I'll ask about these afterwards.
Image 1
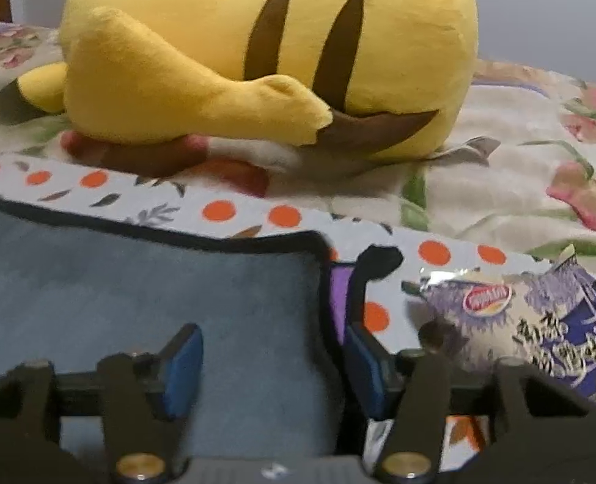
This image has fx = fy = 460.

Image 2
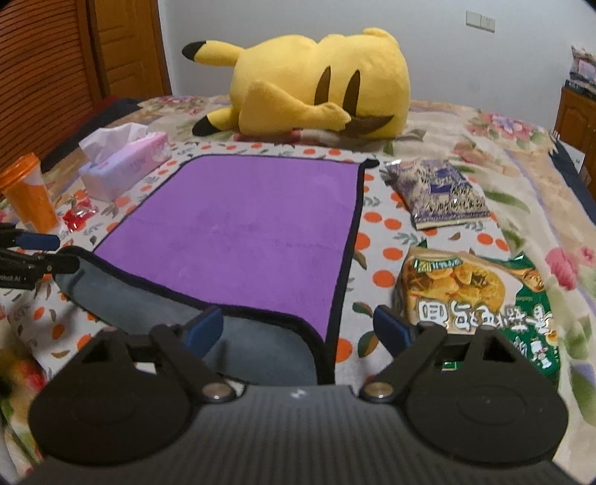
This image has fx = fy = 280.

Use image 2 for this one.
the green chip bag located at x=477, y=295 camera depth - 17 cm.
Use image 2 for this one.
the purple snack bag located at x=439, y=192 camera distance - 30 cm.
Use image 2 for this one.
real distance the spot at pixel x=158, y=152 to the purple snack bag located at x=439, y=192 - 46 cm.
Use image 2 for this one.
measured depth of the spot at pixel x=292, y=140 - 52 cm.
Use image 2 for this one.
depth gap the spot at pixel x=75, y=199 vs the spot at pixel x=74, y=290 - 17 cm.
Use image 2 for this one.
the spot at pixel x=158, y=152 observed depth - 43 cm.
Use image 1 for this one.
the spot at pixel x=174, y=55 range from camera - 27 cm.
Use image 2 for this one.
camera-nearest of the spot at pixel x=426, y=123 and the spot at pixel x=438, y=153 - The spot at pixel x=438, y=153.
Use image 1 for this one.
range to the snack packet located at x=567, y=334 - 18 cm.
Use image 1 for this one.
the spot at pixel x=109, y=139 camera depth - 35 cm.
